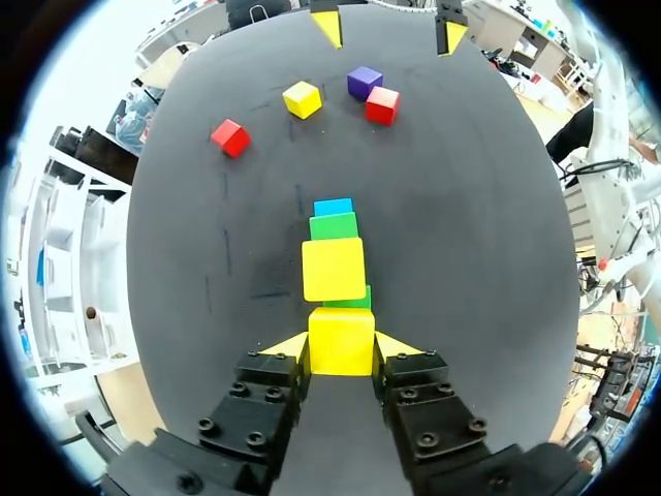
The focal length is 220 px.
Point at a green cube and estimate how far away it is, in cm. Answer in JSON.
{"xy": [336, 226], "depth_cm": 14.0}
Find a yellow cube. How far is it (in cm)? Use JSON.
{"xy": [302, 97], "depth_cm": 18.7}
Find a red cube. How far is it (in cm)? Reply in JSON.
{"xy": [230, 136], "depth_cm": 18.8}
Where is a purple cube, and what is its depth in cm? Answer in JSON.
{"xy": [364, 78], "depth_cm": 18.7}
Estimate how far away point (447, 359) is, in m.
0.178
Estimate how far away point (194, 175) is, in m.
0.219
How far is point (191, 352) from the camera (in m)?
0.193
